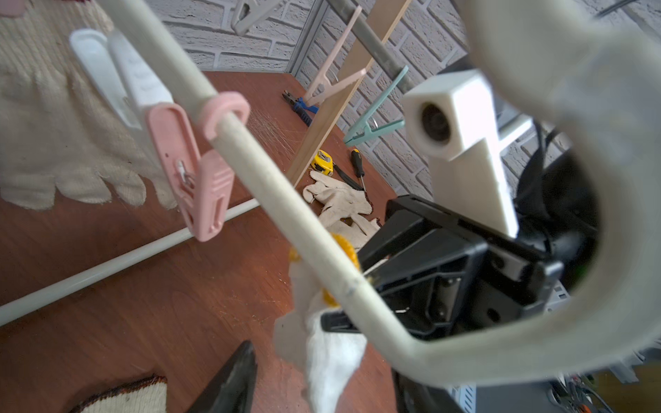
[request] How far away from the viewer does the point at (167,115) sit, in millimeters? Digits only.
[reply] 106
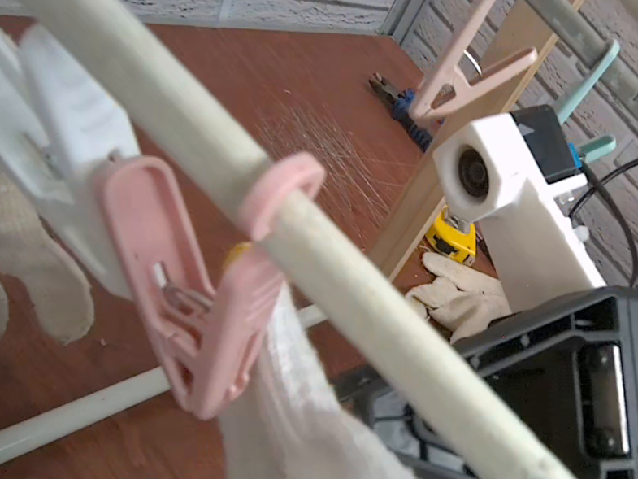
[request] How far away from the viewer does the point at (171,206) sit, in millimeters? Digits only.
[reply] 115
